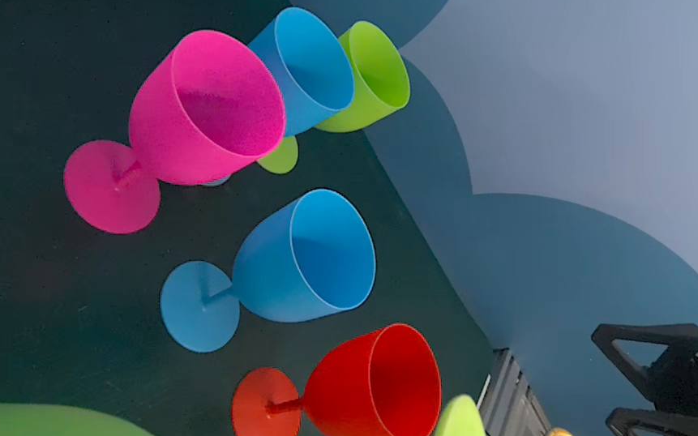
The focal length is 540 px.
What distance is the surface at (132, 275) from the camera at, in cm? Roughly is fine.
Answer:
around 46 cm
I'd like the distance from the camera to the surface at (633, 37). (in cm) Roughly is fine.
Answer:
around 59 cm
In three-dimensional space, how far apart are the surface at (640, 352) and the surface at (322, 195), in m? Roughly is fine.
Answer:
around 0.27 m
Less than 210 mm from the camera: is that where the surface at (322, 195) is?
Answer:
no
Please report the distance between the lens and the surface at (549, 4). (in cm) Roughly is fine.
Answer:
around 62 cm
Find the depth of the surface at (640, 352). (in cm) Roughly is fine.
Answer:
around 41 cm
